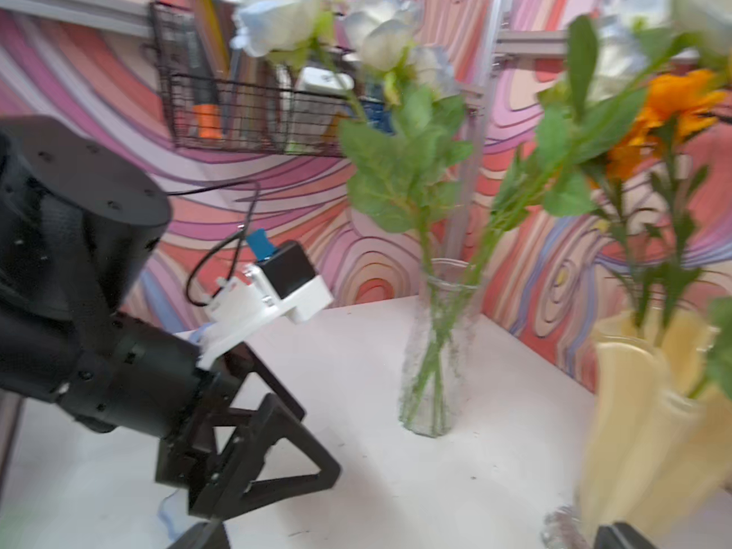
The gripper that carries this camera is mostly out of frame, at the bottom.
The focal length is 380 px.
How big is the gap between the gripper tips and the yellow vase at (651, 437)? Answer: 22.7 cm.
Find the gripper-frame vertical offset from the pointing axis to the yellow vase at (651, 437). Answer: 8.8 cm down.
